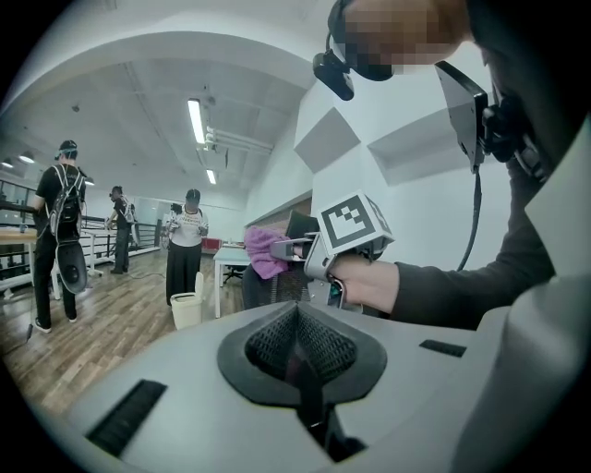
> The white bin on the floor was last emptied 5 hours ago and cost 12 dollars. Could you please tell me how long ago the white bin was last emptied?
The white bin was last emptied 5 hours ago.
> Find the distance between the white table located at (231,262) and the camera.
1.5 meters
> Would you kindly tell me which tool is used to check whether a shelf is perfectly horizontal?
A spirit level
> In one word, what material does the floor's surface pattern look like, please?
Wood
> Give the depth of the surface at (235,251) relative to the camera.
2.2 meters
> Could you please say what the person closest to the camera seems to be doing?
Handling purple cloth with a gripper
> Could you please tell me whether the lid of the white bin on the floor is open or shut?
Open
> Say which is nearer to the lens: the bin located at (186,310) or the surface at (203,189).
the bin located at (186,310)
